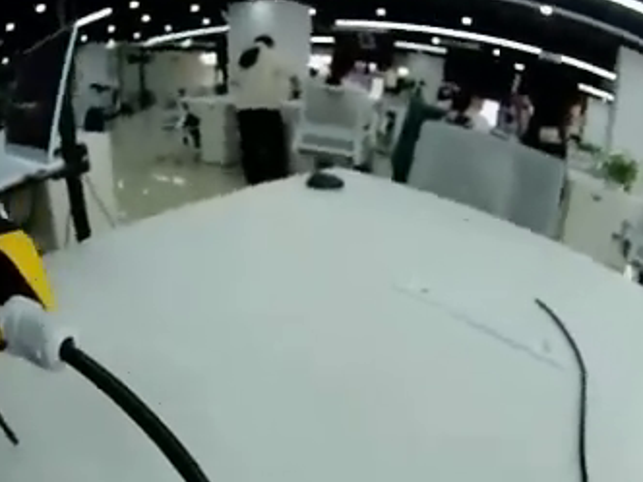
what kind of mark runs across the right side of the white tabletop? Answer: a faint grey line
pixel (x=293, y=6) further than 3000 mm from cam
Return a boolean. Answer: true
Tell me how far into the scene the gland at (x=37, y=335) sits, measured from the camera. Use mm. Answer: around 102 mm
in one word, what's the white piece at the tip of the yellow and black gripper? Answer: connector
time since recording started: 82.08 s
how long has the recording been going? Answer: 82.08 s
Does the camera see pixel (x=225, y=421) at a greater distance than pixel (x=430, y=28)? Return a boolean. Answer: false
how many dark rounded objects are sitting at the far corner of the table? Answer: just one
